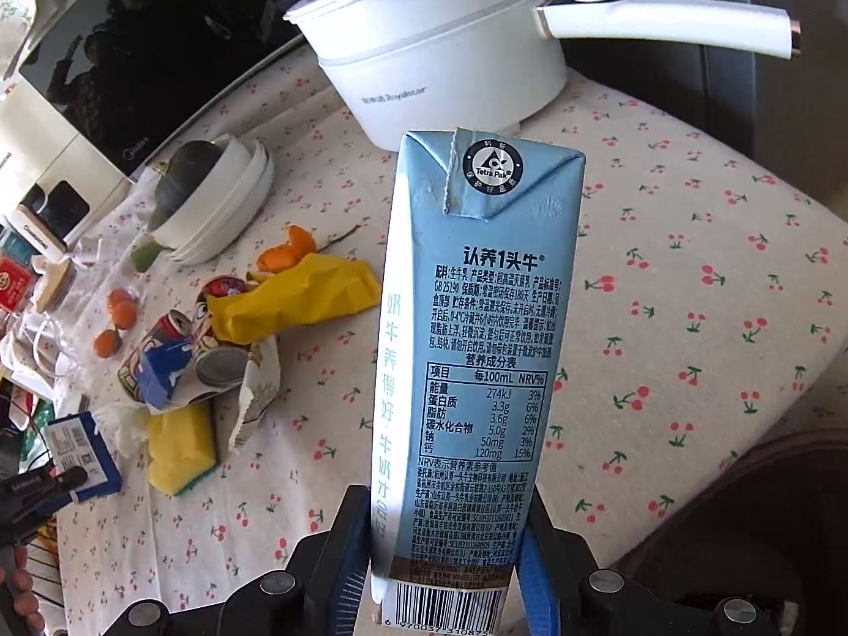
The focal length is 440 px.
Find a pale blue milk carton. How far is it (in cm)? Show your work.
Position in the image: (477, 353)
Endpoints: (376, 373), (551, 394)
Span in the image = √((551 - 376)² + (394 - 373)²) = 176 px
Real span ≈ 3.7 cm
Distance from the camera = focal length × real span / span in the image = 440 × 3.7 / 176 = 9.2 cm
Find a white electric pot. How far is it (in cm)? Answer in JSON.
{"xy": [441, 65], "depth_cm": 27.0}
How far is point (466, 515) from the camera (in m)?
0.095
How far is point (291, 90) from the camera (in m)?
0.453
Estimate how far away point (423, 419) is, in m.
0.090
